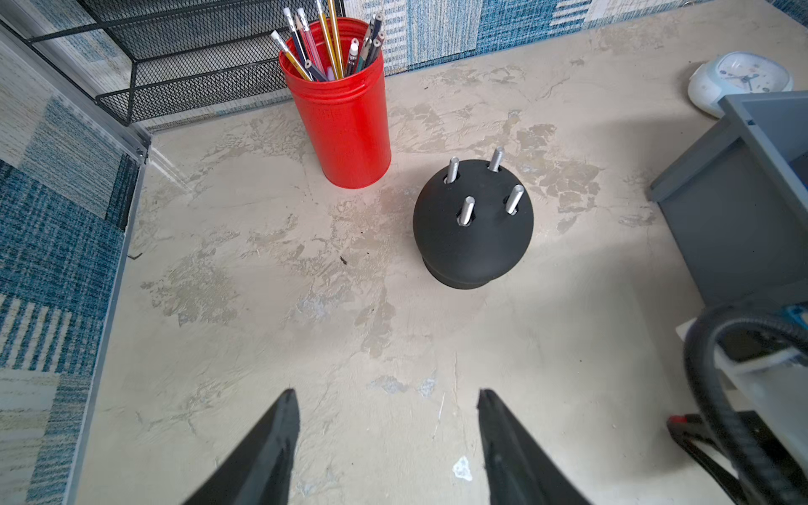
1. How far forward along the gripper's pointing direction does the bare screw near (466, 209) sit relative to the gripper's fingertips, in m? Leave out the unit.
0.150
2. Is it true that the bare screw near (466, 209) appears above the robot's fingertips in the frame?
yes
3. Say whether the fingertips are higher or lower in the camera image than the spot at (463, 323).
lower
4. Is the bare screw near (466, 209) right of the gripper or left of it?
right
